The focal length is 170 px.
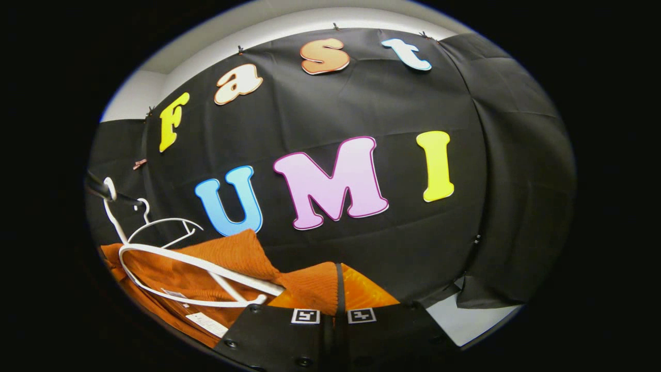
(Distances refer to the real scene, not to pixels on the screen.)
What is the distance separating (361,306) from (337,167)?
480 millimetres

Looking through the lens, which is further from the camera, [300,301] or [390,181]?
[390,181]

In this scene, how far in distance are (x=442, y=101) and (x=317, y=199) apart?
0.687m

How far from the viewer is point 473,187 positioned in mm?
541

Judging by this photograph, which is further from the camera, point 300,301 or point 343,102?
point 343,102

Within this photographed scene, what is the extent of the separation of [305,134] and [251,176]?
0.251 metres

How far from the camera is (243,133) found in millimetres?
516

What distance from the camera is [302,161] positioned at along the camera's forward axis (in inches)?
20.50

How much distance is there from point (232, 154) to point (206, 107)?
0.319 meters

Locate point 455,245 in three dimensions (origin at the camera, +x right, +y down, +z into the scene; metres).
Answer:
(0.617, 0.308, 0.613)

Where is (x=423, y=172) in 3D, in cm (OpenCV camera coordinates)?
(32.7, -7.4, 52.7)

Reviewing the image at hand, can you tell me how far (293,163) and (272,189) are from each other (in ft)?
0.412

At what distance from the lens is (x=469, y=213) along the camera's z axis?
1.867 feet

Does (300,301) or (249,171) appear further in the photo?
(249,171)

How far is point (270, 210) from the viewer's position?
56.2cm

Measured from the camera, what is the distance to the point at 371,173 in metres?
0.528

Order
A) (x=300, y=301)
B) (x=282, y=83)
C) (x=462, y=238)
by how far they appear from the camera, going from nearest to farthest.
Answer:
1. (x=300, y=301)
2. (x=282, y=83)
3. (x=462, y=238)

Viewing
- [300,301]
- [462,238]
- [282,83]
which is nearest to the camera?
[300,301]

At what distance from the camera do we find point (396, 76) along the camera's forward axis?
47.9 cm

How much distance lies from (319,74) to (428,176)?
599 mm

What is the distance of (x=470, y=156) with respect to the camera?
0.509 metres

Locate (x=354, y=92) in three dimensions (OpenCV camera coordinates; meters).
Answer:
(0.082, -0.400, 0.499)

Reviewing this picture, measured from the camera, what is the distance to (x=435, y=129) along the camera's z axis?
49.6 centimetres
